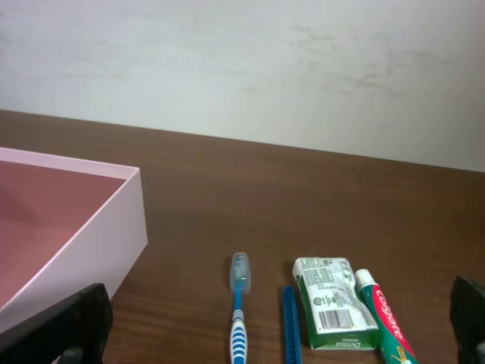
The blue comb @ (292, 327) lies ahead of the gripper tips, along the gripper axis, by 12.5cm.
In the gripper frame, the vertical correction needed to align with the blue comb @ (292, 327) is 15.2cm down.
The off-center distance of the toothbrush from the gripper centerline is 2.6cm left.
